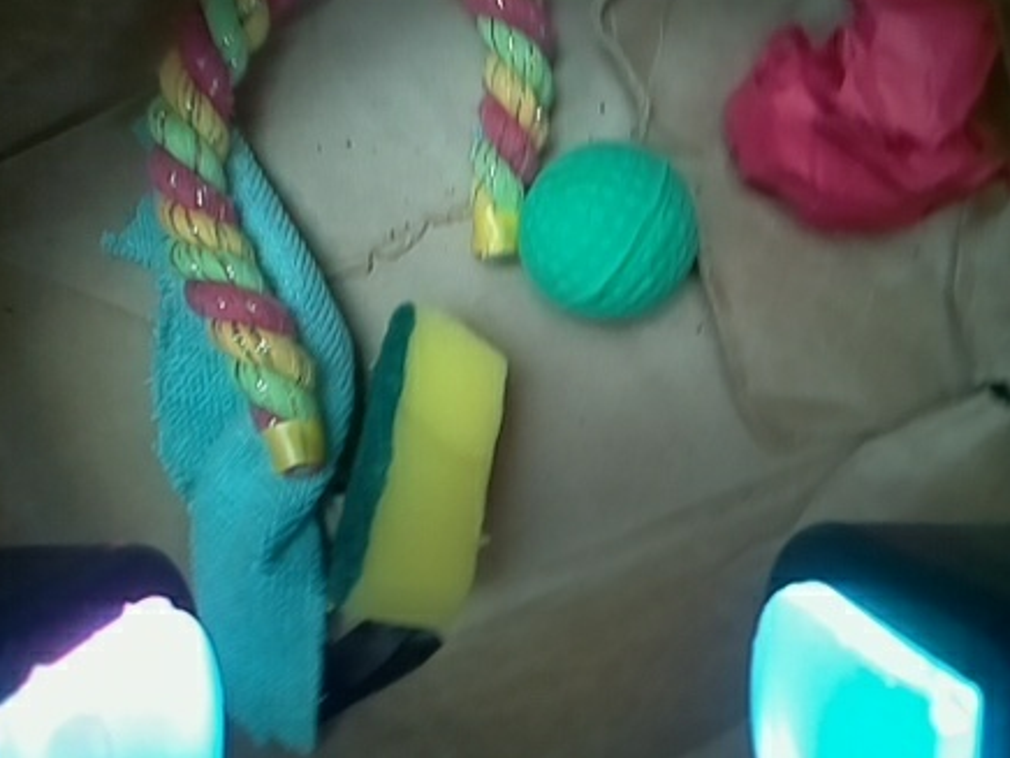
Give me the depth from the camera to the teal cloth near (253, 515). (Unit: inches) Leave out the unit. 6.4
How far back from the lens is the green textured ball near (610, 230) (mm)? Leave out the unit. 155
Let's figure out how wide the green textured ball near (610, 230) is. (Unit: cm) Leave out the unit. 3.7
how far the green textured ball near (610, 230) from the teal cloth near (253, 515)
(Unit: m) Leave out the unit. 0.095
